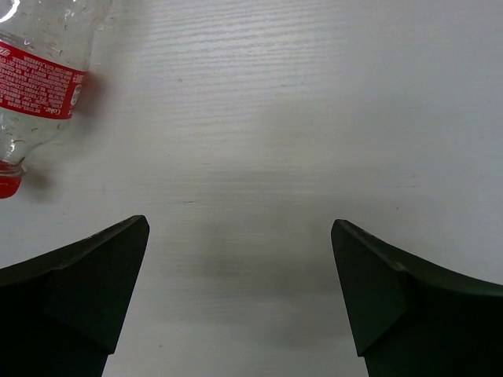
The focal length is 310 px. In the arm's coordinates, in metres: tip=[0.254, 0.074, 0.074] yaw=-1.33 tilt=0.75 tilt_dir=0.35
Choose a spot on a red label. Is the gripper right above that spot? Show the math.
Red label: pixel (42, 88)
Spot straight below the gripper: (252, 204)
Error right in the picture ≈ -0.109 m
Error up in the picture ≈ 0.070 m
Picture right, in the arm's axes = (cos(yaw), sin(yaw)) = (cos(-1.33), sin(-1.33)) = (0.238, -0.971)
Picture up, in the arm's axes = (-sin(yaw), cos(yaw)) = (0.971, 0.238)
Move = error right · picture right + error up · picture up = -0.109 · (0.238, -0.971) + 0.070 · (0.971, 0.238) = (0.042, 0.122) m
Goal = tip + move = (0.254, 0.074) + (0.042, 0.122) = (0.296, 0.196) m
Distance to move = √(0.042² + 0.122²) = 0.129 m
Lined up (within 0.02 m)? 0.129 ≥ 0.02, so no
